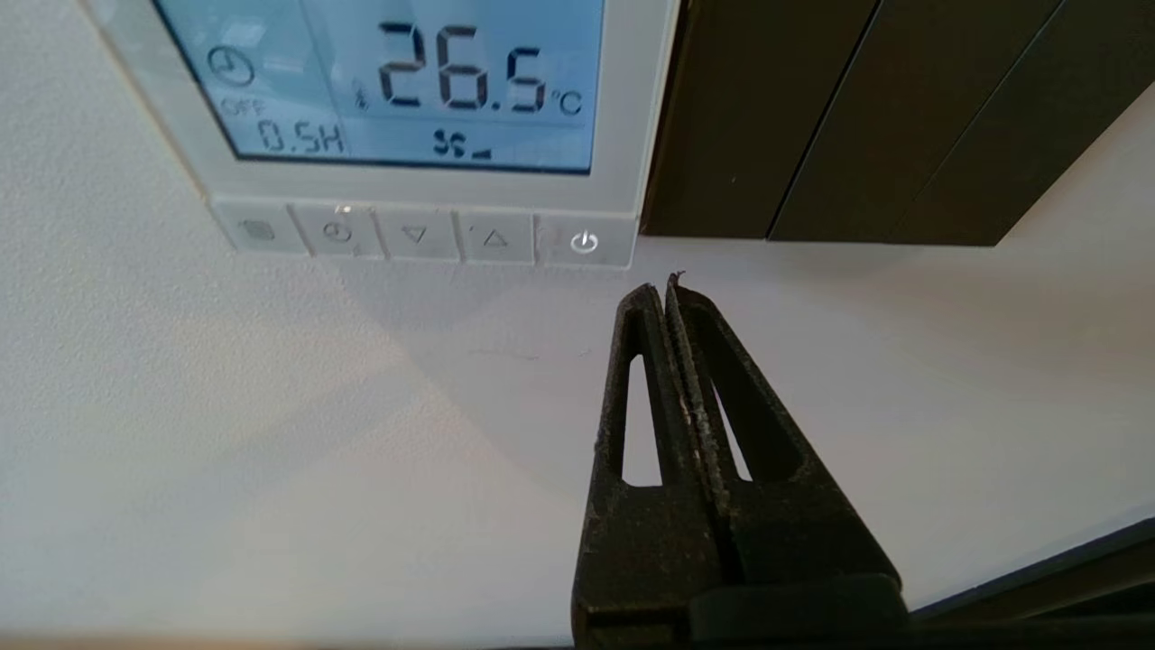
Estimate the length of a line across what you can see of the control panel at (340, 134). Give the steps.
Physical span ≈ 8.4 cm
Edge pixels: (168, 134), (655, 134)
Apparent span = 655 - 168 = 487 px
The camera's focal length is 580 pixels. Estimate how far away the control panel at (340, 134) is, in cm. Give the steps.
Distance = focal length · physical span / apparent span = 580 · 8.4 / 487 = 10.0 cm
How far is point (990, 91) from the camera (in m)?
0.099
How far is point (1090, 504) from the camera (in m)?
0.290
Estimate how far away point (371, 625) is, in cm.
41.8
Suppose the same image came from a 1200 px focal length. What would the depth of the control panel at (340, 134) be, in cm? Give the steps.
Distance = focal length · physical span / apparent span = 1200 · 8.4 / 487 = 20.7 cm
